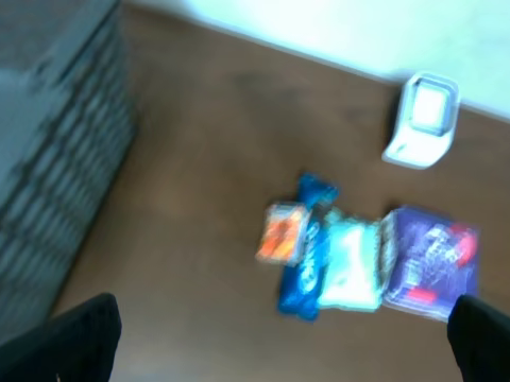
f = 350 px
Along the gripper's pointing direction, the blue cookie pack at pixel (304, 275) lies ahead of the fingertips by 27.9 centimeters.
The blue cookie pack at pixel (304, 275) is positioned to the gripper's right.
